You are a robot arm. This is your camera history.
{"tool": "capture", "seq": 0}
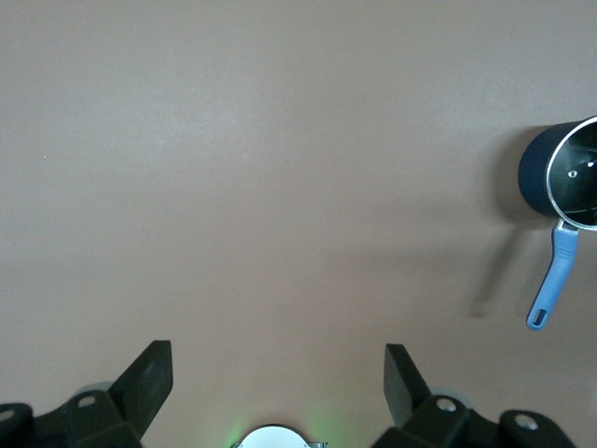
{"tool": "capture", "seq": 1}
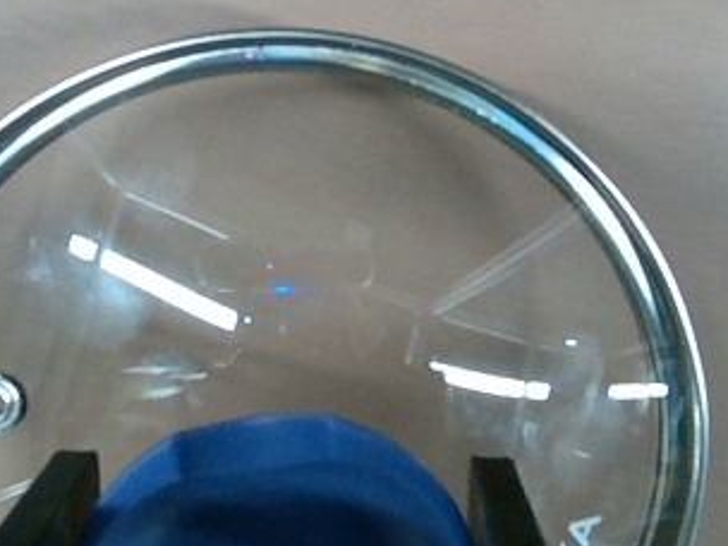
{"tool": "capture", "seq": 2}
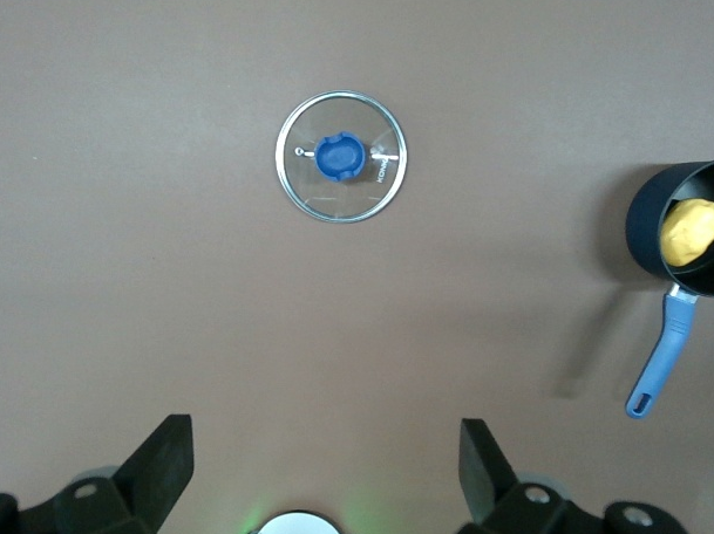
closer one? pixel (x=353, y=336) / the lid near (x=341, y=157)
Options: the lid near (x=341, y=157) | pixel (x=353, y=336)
the lid near (x=341, y=157)
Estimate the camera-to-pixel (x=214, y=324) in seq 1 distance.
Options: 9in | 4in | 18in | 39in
9in
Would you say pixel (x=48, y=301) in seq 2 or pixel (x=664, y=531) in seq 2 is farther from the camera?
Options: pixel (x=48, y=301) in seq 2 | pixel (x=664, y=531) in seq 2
pixel (x=48, y=301) in seq 2
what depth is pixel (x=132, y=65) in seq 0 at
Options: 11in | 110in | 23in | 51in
23in
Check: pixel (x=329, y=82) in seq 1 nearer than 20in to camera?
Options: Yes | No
Yes
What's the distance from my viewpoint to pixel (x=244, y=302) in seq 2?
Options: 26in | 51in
26in
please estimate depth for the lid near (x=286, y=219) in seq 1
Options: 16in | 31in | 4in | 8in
8in
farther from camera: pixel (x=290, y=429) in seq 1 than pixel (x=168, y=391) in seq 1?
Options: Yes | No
No
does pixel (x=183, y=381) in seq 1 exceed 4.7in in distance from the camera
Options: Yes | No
Yes
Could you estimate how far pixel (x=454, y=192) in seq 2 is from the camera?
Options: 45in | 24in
24in
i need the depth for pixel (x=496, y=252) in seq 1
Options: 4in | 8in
8in
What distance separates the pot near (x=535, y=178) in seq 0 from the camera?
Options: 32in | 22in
22in
